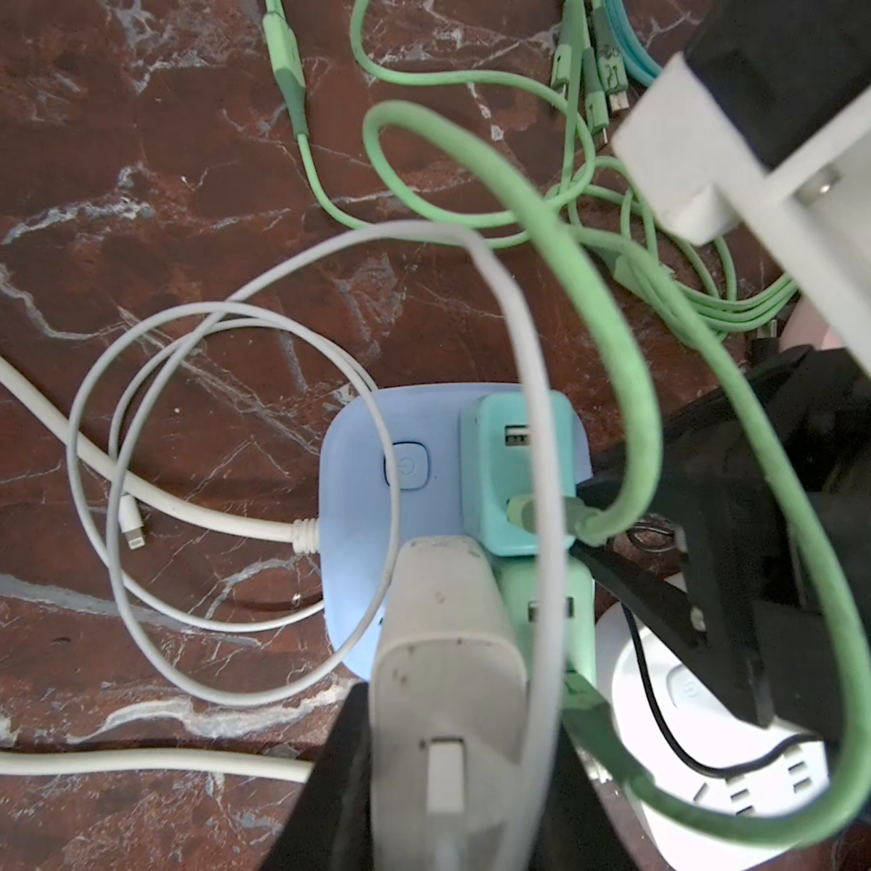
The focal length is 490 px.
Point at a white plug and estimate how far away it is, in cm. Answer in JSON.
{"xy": [131, 521], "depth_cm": 18.7}
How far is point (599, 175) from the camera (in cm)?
21.1
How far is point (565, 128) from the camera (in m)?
0.21
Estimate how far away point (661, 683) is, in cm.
18.2
